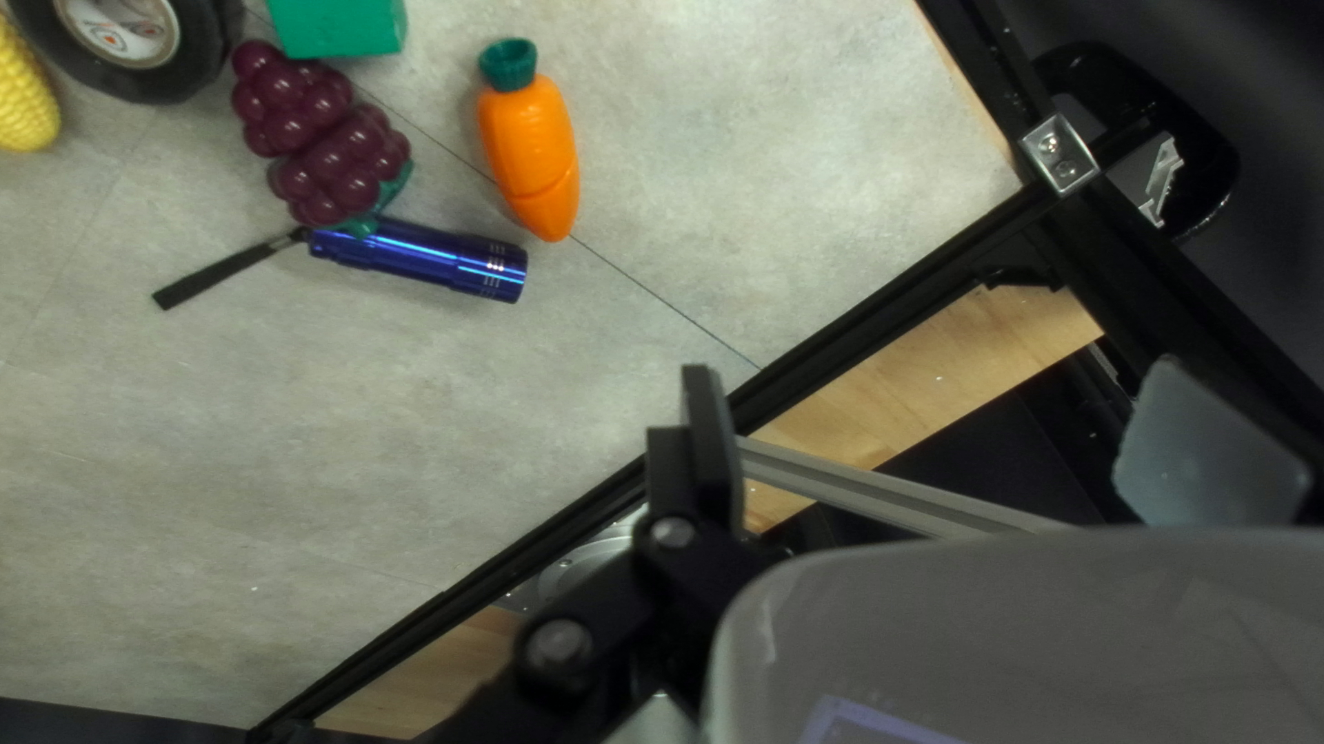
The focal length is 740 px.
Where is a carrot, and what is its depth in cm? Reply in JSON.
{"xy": [526, 130], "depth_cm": 26.6}
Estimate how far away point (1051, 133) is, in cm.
33.1
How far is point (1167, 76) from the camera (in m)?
0.344
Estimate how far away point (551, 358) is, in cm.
39.4
